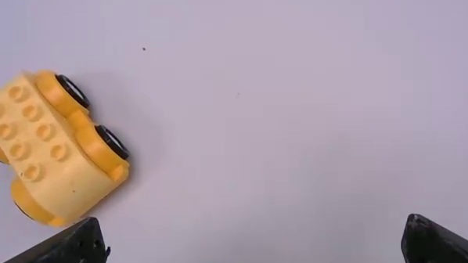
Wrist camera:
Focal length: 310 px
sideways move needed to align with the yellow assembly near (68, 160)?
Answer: left 10.0 cm
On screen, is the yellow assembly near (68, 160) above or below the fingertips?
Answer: above
